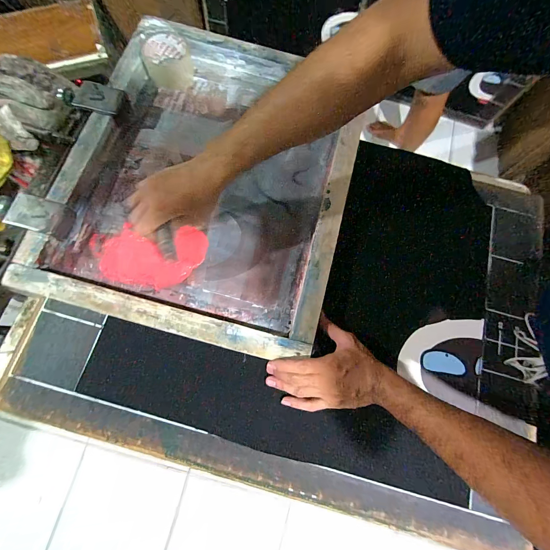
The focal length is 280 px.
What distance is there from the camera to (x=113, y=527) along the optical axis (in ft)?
3.581

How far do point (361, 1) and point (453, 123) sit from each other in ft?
2.336

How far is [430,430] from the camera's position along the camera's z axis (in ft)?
1.075

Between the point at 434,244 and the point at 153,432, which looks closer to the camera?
the point at 153,432

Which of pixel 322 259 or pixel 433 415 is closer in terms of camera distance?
pixel 433 415

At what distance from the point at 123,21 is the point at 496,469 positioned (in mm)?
1584

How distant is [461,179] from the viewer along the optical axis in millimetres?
553

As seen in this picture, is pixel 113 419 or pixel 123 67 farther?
pixel 123 67

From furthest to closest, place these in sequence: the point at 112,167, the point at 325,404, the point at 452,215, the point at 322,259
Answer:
the point at 452,215, the point at 112,167, the point at 322,259, the point at 325,404

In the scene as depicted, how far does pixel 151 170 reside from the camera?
515mm

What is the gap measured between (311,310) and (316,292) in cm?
3.0

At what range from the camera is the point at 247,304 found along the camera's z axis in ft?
1.506

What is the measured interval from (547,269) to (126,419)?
2.355 ft

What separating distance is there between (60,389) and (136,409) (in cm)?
11.5

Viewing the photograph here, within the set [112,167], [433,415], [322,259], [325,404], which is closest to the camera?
[433,415]

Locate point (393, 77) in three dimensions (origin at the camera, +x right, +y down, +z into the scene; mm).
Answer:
(120, -199, 282)

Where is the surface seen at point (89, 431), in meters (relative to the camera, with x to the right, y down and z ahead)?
(-0.268, 0.225, 0.407)

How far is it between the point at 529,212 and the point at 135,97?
2.512 ft

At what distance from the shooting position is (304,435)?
1.393 ft

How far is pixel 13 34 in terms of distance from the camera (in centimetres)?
78.1

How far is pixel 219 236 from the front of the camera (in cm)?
48.4

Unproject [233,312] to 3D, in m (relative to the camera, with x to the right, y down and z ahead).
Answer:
(-0.068, 0.061, 0.454)

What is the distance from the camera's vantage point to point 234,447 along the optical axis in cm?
41.3
